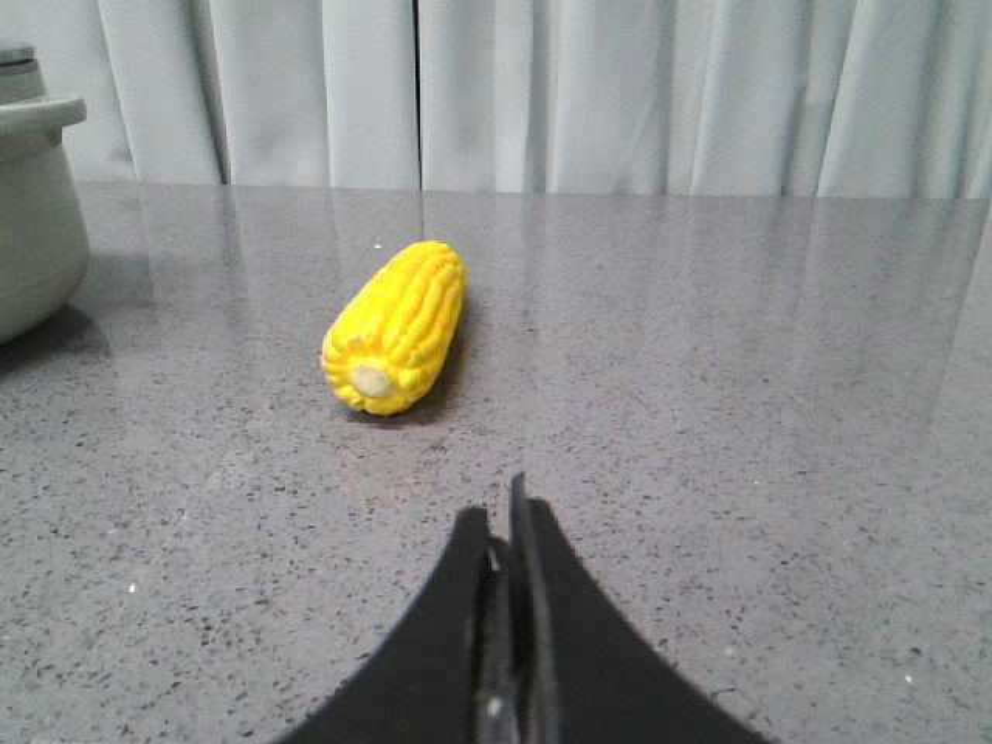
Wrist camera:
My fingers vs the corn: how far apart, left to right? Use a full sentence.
Relative to the jaws, the side-to-side position of the corn is 1.9 inches to the left.
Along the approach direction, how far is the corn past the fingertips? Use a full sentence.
For the fingertips to be even with the corn, the arm must advance 7.8 inches.
